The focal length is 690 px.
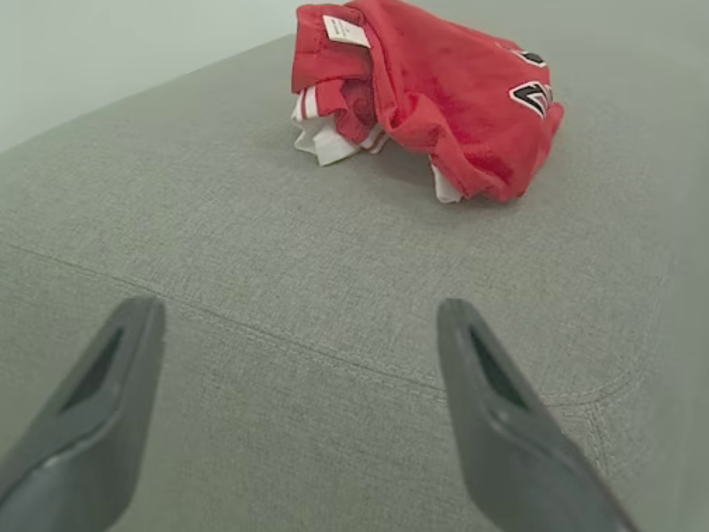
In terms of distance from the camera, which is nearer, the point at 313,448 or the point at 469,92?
the point at 313,448

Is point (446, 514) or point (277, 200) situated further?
point (277, 200)

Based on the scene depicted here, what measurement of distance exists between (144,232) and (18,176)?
136 mm

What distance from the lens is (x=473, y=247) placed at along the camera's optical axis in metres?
0.420

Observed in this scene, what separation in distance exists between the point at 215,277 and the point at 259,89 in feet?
0.909

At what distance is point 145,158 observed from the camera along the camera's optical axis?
1.626 feet

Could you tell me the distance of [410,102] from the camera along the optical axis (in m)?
0.471

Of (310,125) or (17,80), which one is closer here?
(310,125)

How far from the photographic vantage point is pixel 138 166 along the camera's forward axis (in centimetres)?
48.6

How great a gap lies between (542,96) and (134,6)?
0.486 metres

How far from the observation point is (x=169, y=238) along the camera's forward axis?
42.2cm

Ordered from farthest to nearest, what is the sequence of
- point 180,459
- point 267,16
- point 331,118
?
point 267,16, point 331,118, point 180,459

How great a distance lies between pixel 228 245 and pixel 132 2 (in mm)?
442

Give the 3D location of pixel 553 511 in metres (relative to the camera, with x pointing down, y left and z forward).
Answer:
(0.033, -0.026, 0.091)

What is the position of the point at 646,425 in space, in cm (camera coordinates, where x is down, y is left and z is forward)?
(8.3, -14.9, 35.9)

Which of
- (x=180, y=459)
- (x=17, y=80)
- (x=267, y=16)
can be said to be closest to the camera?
(x=180, y=459)

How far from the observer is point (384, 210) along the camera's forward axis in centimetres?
44.3

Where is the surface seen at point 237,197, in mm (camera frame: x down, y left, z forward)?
(-45, 78, 453)

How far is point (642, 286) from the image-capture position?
0.423 meters

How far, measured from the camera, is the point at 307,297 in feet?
1.263

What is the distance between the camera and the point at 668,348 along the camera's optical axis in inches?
15.95

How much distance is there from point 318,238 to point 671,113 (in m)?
0.441

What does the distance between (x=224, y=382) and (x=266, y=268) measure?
7.1 cm
